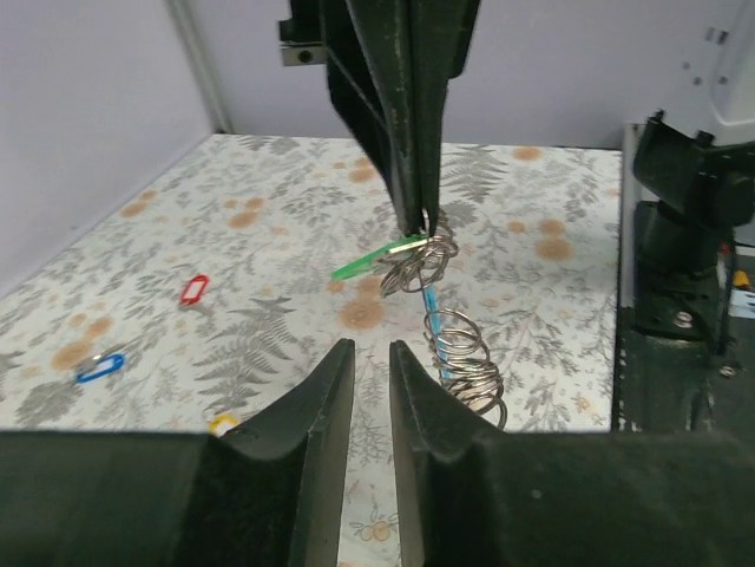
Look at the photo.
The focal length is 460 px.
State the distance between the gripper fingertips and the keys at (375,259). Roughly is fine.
My estimate: 0.03 metres.

